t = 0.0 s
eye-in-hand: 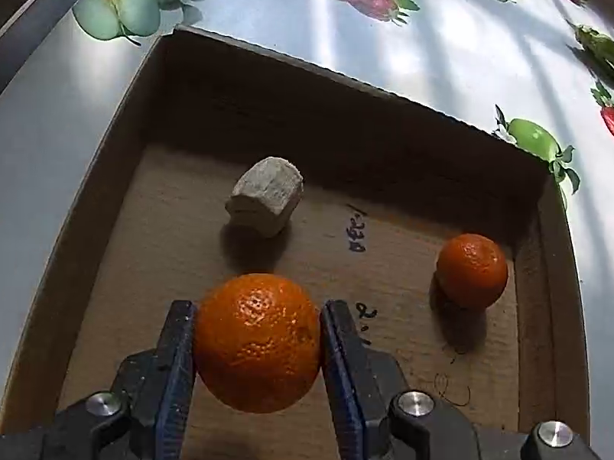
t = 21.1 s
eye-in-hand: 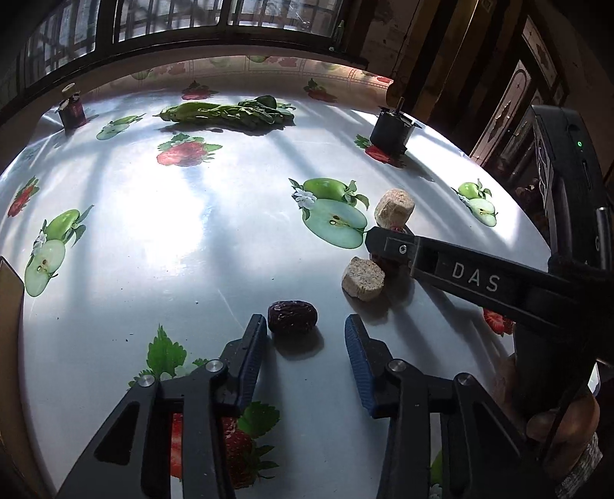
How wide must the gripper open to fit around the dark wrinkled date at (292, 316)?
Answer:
0.018 m
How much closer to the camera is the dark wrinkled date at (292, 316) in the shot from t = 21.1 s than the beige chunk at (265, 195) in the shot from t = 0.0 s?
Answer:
0.051 m
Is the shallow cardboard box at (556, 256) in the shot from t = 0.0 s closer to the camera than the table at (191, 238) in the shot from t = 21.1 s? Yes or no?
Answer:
No
